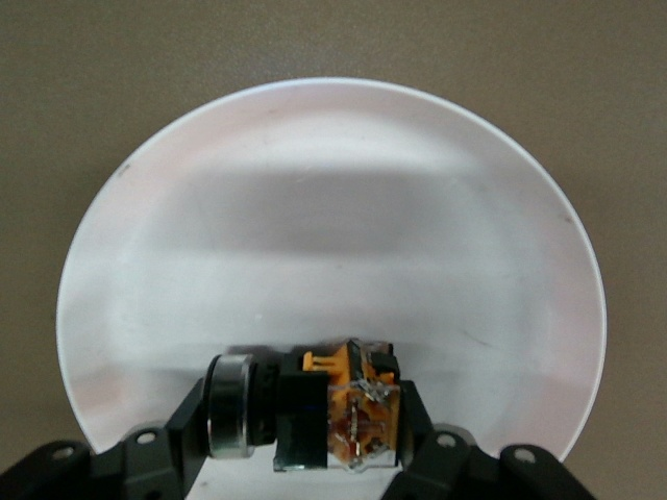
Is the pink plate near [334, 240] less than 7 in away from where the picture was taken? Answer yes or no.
yes
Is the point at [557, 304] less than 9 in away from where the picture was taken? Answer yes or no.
yes
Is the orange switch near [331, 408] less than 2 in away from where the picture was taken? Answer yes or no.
no
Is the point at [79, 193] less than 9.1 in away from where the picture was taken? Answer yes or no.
yes
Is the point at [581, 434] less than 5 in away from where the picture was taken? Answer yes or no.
no
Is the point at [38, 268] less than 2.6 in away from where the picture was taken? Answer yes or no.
no
